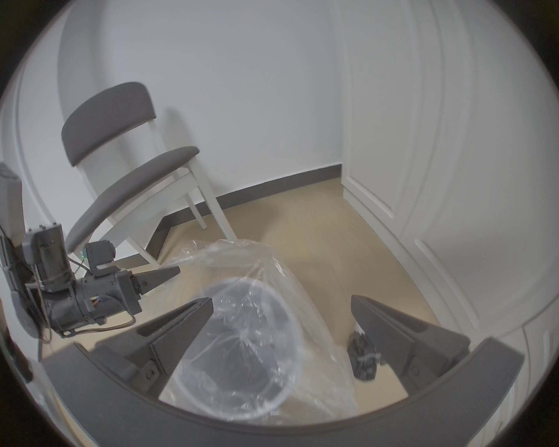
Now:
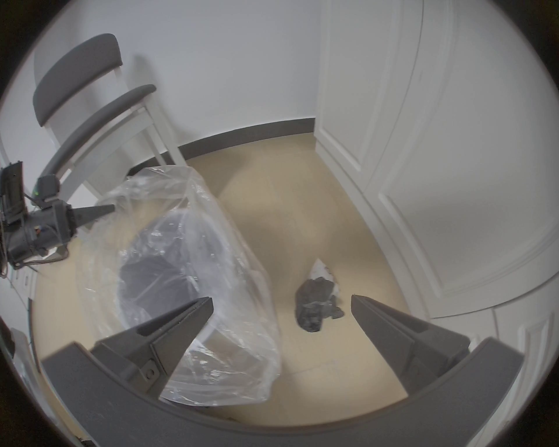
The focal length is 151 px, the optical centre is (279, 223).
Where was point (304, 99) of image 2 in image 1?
[328, 148]
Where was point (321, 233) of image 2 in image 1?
[362, 282]
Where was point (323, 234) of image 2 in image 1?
[364, 283]
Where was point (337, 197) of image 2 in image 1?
[372, 243]
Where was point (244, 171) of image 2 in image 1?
[279, 222]
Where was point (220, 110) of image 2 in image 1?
[252, 164]
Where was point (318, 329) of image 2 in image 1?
[372, 378]
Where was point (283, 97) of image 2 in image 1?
[309, 148]
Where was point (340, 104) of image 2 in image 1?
[368, 155]
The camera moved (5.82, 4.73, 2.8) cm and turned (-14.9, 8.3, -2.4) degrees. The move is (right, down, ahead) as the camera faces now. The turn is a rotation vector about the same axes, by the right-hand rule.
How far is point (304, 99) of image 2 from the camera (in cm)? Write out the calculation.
Match in image 1: (328, 148)
Lens distortion: too large to triangulate
Depth ≈ 64.8 cm
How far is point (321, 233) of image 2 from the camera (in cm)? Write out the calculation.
Match in image 1: (362, 282)
Lens distortion: too large to triangulate
Depth ≈ 46.8 cm
